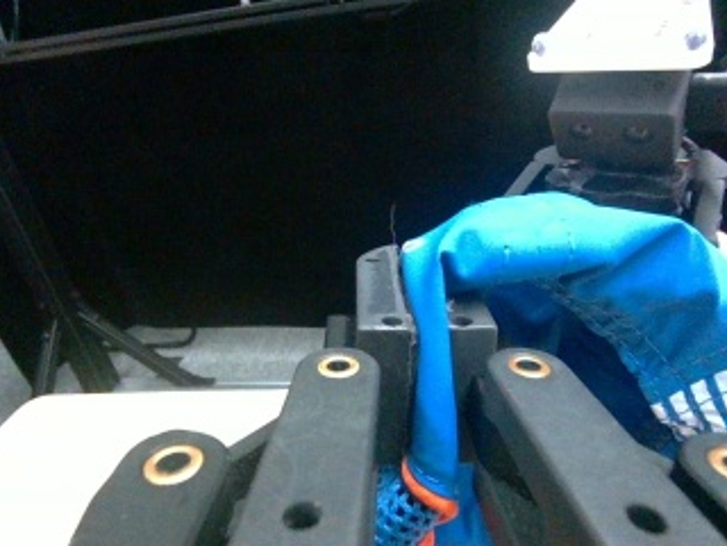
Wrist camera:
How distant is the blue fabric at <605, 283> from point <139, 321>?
Going straight from point <139, 321> to the blue fabric at <605, 283> covers 1.76 m.

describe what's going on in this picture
a black gripper is holding a piece of bright blue fabric with orange trim and some mesh, and the rest of the cloth drapes off to the right. another black mechanical part with a white plate on top sits behind it at the upper right. there's a white surface at the lower left and a dark backdrop with black metal framing behind.

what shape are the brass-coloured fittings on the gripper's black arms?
round rings

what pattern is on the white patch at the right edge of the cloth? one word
stripes

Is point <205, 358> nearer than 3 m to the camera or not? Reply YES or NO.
YES

